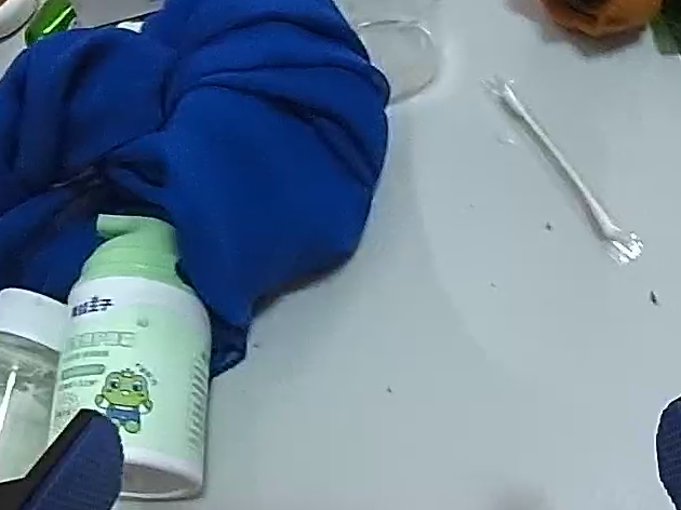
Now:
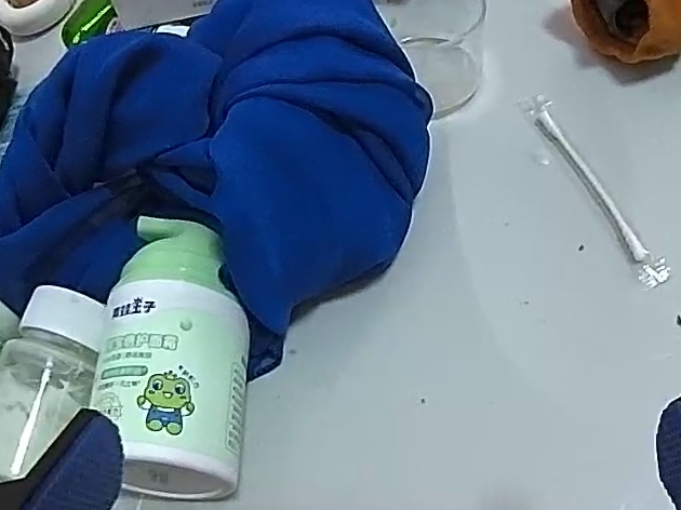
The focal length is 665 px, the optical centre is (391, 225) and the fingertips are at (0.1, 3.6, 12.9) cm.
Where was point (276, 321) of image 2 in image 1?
[236, 314]
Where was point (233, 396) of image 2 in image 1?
[194, 392]
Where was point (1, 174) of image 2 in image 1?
out of view
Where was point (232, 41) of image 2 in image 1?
[184, 32]
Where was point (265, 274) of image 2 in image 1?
[221, 267]
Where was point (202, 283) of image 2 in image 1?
[159, 278]
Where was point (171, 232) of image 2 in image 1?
[128, 229]
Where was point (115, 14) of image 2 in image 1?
[75, 14]
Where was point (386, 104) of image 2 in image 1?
[341, 88]
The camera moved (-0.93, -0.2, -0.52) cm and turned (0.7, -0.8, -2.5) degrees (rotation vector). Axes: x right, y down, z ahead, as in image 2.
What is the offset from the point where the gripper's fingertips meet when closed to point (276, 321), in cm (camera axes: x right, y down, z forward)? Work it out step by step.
Same point in image 1: (236, 314)
Lens distortion: small
With the camera's turn undone = (236, 314) rotated by (-0.7, 0.8, 2.5) degrees = (242, 315)
Parallax in x = 242 − 276 = -34 px
Pixels from centre = 242 − 391 = -149 px
Depth = (focal length × move right − pixels from centre × move ahead) ÷ parallax = (665 × (-0.93) − (-149) × (-0.52)) ÷ (-34) = (-618.45 − 77.48) ÷ (-34) = -695.93 ÷ (-34) = 20.5 cm
Right of the camera = (x − centre x) × depth ÷ focal length = (276 − 391) × 20.5 ÷ 665 = -3.5 cm
Down from the camera = (y − centre y) × depth ÷ focal length = (321 − 225) × 20.5 ÷ 665 = 3.0 cm
Offset = (right, down, depth) − fingertips = (-3.5, 3.0, 20.5) − (0.1, 3.6, 12.9) = (-3.6, -0.6, 7.6) cm
Between the fingers? no
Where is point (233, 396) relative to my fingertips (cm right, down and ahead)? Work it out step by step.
Same point in image 1: (194, 392)
Lens distortion: too large to triangulate
Depth by eye ≈ 18.5 cm
Right of the camera ≈ -4.6 cm
Down from the camera ≈ 5.0 cm
Offset = (right, down, depth) − fingertips = (-4.6, 5.0, 18.5) − (0.1, 3.6, 12.9) = (-4.7, 1.4, 5.6) cm
Between the fingers? no
